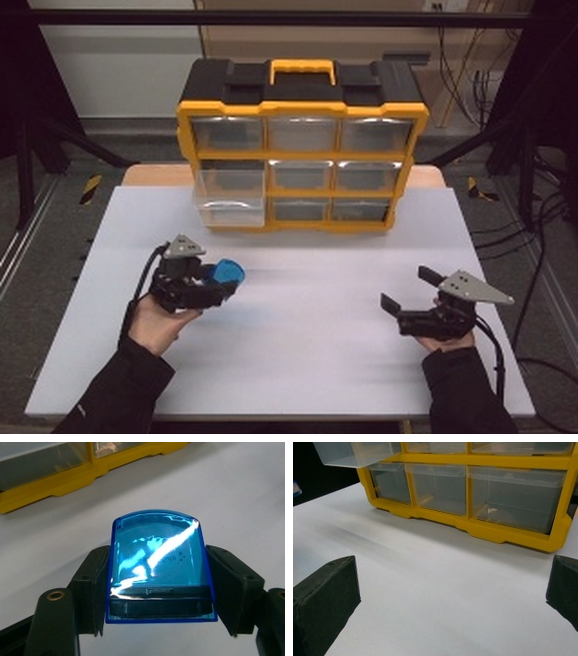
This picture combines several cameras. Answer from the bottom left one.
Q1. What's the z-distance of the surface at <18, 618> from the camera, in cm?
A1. Its depth is about 17.5 cm.

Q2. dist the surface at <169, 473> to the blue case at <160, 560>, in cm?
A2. roughly 25.2 cm

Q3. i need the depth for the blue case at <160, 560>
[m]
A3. About 0.093 m.

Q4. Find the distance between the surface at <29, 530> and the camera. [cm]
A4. Around 22.2 cm.

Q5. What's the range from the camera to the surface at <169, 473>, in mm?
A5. Depth: 309 mm.

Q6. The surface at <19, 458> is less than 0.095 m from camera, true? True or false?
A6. false

